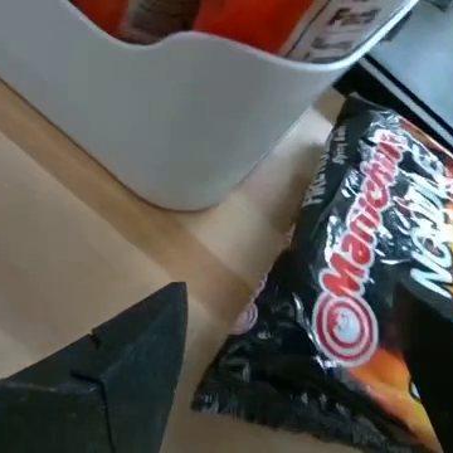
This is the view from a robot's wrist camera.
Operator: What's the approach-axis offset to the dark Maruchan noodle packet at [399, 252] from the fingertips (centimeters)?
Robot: Around 3.4 centimetres to go.
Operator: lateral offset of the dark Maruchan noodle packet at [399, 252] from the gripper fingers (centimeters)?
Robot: About 3.9 centimetres right, I think.
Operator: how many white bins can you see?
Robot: there is one white bin.
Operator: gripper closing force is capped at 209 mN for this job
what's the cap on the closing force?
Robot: 209 mN
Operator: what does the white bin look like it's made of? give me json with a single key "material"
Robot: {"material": "plastic"}
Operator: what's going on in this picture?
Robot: a gripper's dark jaws are near a shiny black packet on a light wood-look surface, with a white bin holding orange-red packaging behind it.
